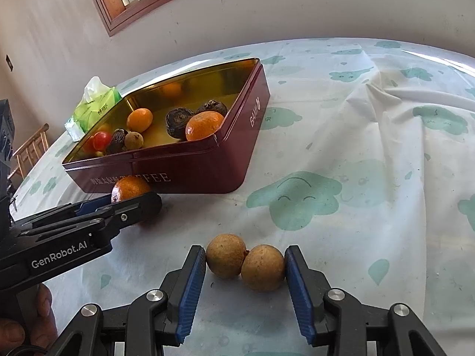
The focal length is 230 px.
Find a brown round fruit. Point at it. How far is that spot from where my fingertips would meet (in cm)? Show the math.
Where the fingertips would meet: at (246, 256), depth ~ 12.9 cm
Brown round fruit: at (263, 268), depth ~ 10.5 cm
Ahead = object depth - fingertip depth = 10.5 - 12.9 = -2.4 cm
Right of the fingertips ~ 0.8 cm
Down from the fingertips ~ -0.1 cm
Straight-line distance = sqrt(ahead**2 + right**2 + down**2) = sqrt((-2.4)**2 + 0.8**2 + (-0.1)**2) = 2.5 cm
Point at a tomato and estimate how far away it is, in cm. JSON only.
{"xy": [102, 138], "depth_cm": 26.4}
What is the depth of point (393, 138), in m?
0.163
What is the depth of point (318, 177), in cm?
15.9
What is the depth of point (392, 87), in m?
0.211
